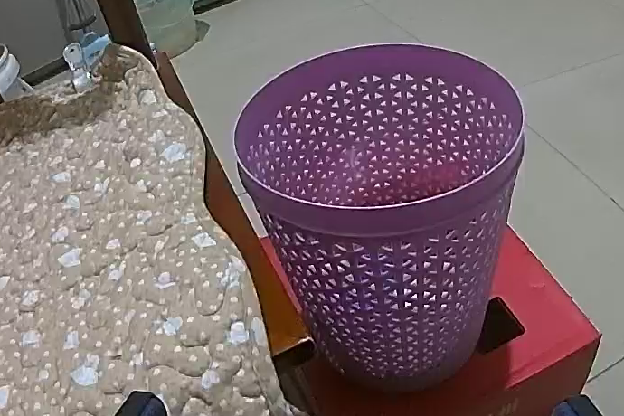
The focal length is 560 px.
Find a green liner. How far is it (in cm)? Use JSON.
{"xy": [165, 3], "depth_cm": 133.3}
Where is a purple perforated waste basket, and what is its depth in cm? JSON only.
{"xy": [382, 211], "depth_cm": 31.5}
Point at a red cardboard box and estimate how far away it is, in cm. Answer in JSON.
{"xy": [459, 393], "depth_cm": 51.5}
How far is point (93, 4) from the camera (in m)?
1.312
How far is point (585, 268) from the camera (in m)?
0.792
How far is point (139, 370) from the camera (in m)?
0.248
